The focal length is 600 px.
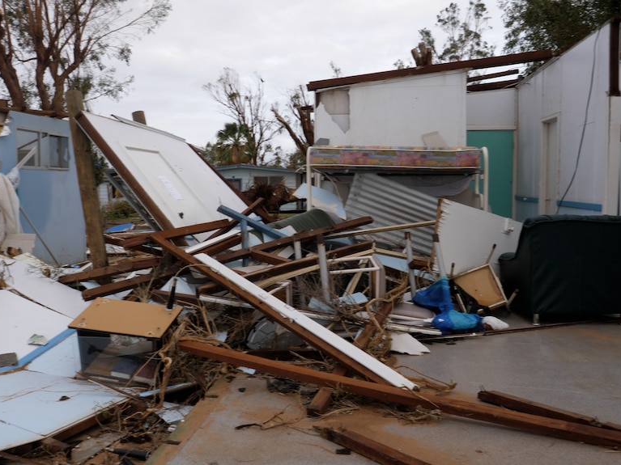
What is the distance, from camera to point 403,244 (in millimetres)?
7609

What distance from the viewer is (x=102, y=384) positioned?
14.3ft

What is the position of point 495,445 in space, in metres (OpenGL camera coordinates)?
(0.98, -1.13, -3.18)

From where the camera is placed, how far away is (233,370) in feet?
14.6

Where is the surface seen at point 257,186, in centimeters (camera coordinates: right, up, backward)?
(-172, 151, -1968)

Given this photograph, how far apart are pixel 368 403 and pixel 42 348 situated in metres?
2.84

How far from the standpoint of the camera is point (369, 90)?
8770mm

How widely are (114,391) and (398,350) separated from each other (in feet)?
7.28

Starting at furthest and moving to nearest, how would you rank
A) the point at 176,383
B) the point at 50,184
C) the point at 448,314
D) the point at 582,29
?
1. the point at 582,29
2. the point at 50,184
3. the point at 448,314
4. the point at 176,383

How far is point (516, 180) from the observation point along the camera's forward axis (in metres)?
10.2

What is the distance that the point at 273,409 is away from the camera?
3.76 m

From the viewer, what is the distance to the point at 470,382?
4223mm

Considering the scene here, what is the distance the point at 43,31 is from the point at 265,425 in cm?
1896

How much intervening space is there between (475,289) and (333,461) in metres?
3.67

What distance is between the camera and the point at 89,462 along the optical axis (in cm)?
328

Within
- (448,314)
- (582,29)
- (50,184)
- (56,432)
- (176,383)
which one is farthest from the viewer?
(582,29)

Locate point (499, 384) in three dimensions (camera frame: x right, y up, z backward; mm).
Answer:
(1310, -1057, -4164)

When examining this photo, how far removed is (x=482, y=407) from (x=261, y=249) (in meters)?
3.22

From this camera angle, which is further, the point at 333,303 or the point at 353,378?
the point at 333,303

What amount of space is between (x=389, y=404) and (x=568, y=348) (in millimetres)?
2141

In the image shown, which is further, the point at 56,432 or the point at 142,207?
the point at 142,207

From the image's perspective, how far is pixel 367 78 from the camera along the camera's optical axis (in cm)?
870

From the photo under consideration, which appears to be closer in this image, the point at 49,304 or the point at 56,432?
the point at 56,432
